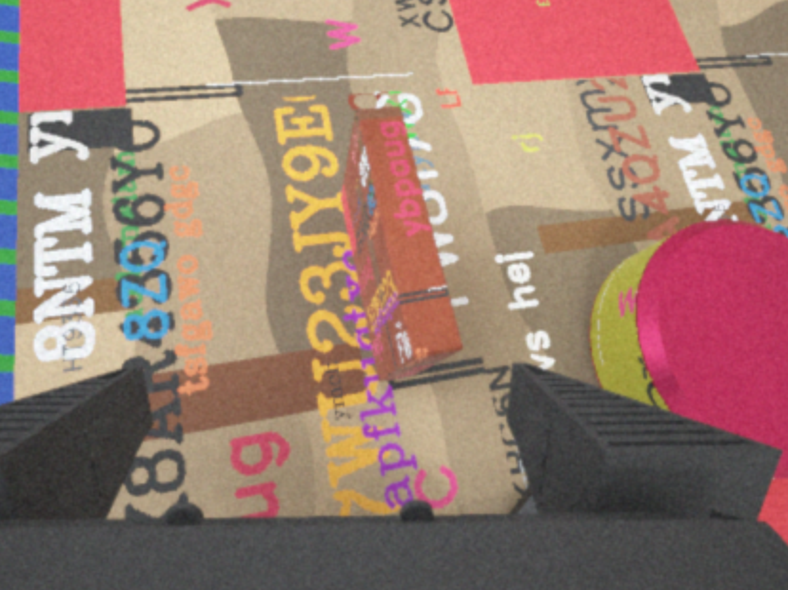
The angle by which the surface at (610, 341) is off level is 90 deg.
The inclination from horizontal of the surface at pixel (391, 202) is 1 deg.
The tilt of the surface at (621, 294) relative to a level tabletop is 90 deg.
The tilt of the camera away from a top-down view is 19 deg.
